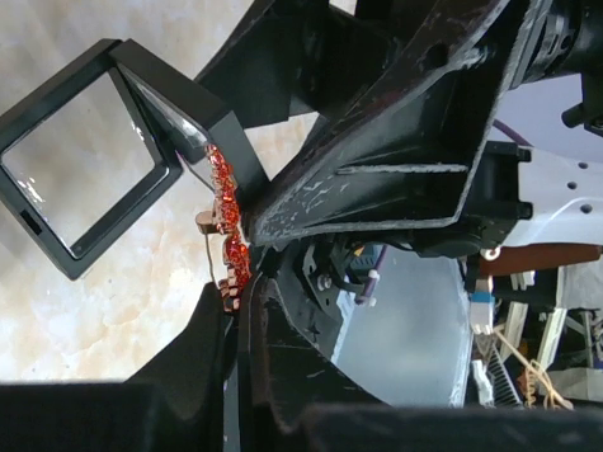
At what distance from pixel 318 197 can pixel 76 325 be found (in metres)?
0.14

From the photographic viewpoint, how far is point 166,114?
0.19 m

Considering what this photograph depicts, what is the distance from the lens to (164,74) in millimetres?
173

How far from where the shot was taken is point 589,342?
5457mm

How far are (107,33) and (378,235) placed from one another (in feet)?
0.95

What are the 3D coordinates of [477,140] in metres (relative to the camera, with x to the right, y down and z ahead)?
(0.059, -0.029, 0.192)

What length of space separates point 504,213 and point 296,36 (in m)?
0.24

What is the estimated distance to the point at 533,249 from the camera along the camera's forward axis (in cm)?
95.1

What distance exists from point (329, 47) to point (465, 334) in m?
0.80

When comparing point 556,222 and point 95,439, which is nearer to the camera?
point 95,439

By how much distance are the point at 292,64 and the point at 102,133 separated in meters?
0.10

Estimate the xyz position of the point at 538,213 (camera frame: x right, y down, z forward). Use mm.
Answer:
(172, -9, 422)

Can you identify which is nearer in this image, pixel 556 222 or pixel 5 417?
pixel 5 417

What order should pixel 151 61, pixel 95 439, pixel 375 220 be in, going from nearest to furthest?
pixel 95 439 → pixel 151 61 → pixel 375 220

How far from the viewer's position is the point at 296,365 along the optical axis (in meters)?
0.09

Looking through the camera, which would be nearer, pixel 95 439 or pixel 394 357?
pixel 95 439

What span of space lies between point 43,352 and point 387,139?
0.17 meters

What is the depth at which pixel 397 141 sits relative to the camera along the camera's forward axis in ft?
0.63

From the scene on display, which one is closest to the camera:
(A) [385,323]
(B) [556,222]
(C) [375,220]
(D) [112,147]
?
(C) [375,220]

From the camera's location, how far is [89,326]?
25.6cm

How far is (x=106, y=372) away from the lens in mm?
264

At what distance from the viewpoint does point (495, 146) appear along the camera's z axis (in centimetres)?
43.6

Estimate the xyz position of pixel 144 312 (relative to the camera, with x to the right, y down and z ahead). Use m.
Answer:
(-0.086, 0.047, 0.290)
